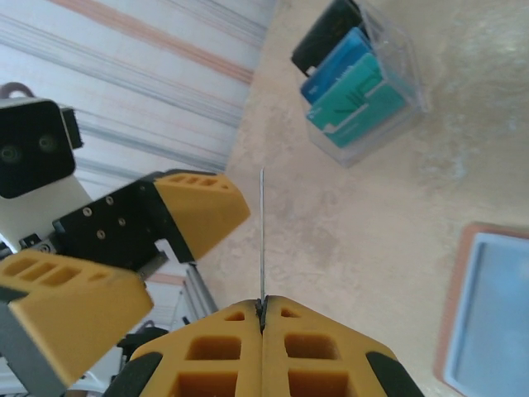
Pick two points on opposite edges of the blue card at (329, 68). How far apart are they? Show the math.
Actual size ≈ 8.6 cm
Endpoints: (302, 94), (365, 36)
Size in pixels = √((365 − 302)² + (94 − 36)²) = 86 px
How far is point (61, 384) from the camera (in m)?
0.108
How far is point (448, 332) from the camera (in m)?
0.217
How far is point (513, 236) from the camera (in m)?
0.196
